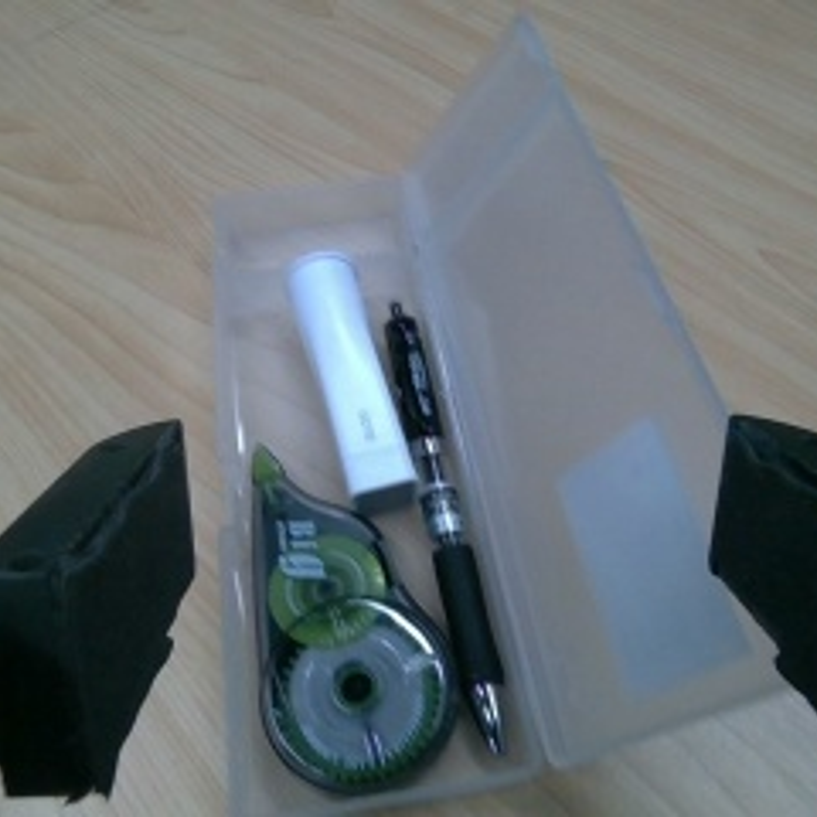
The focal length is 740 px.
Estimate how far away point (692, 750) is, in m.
0.184
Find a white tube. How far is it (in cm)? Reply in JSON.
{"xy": [348, 376], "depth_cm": 22.7}
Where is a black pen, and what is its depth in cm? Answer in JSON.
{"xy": [444, 525], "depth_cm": 20.7}
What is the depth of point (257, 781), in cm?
18.5
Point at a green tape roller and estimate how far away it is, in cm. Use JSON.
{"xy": [342, 641], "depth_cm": 18.7}
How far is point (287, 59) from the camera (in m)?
0.364
